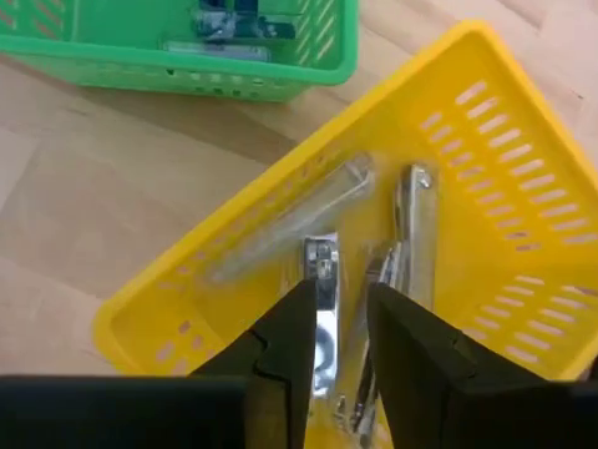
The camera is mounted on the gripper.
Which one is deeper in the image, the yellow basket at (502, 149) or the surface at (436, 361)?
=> The yellow basket at (502, 149).
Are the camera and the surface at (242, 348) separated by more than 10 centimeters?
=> Nope.
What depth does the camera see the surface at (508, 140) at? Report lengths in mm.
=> 147 millimeters.
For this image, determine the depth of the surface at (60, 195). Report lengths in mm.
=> 161 millimeters.
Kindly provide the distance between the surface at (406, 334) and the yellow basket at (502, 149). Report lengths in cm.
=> 10.8 centimeters.
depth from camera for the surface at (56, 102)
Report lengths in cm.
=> 16.3 centimeters.
